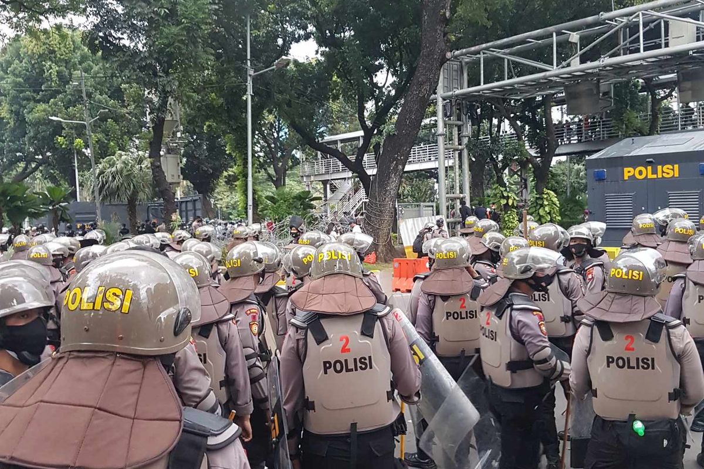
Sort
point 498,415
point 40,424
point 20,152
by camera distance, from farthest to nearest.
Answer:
point 20,152
point 498,415
point 40,424

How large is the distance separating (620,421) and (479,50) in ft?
46.5

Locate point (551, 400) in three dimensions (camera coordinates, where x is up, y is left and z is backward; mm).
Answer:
(-1337, -1606, -4672)

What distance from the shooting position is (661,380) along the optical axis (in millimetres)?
3604

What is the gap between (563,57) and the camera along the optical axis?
2081 cm

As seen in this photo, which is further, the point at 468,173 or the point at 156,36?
the point at 468,173

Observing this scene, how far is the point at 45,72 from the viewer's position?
34.9 meters

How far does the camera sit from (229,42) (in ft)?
67.7

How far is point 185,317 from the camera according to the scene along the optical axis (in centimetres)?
195

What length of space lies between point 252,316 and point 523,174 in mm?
19841

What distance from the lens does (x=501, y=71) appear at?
2138 cm

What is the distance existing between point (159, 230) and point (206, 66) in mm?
5540

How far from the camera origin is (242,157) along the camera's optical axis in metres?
25.9

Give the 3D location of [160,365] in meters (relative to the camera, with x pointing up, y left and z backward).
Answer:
(-0.41, 0.60, -1.81)

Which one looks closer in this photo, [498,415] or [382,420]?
[382,420]

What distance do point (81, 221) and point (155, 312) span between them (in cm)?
3249

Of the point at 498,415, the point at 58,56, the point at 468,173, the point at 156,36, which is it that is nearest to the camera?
the point at 498,415

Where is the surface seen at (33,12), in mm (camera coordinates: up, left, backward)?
(6174, 8850, -16156)

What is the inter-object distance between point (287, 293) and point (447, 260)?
61.0 inches

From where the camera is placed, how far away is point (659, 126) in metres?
24.1

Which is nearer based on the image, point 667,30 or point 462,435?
point 462,435

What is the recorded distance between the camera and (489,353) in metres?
4.55

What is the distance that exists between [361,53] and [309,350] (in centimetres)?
1883
